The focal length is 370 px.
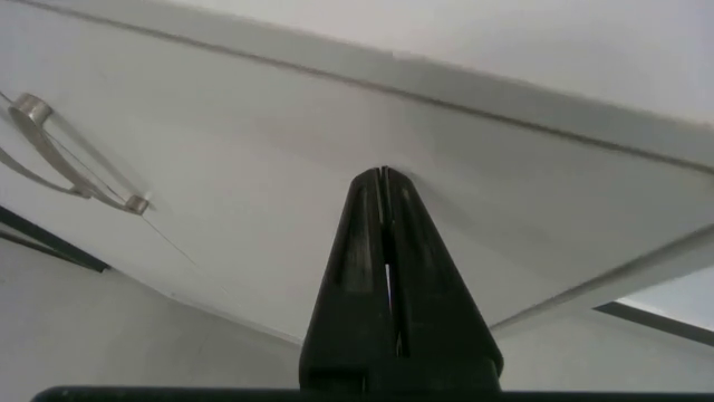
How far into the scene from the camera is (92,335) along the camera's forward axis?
90.0 cm

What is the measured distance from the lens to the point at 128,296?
0.943 meters

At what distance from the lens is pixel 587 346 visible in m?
0.894

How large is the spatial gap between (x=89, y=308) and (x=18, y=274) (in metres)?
0.238

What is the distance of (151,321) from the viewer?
91.5 centimetres

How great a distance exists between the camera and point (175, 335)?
0.900m

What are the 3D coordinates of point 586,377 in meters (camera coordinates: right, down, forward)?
(0.556, 0.423, 0.861)

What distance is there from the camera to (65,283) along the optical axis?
95.6 centimetres

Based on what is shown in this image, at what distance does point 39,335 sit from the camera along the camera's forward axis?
90.1cm

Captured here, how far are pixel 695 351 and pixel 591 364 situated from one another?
260 millimetres

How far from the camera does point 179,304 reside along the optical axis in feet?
3.036

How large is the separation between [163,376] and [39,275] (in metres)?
0.458

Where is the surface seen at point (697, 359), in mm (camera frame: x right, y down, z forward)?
(833, 382, 872)

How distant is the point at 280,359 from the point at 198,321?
234 millimetres

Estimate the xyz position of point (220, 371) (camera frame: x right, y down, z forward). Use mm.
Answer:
(-320, 407, 867)

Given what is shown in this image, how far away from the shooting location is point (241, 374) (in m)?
0.864
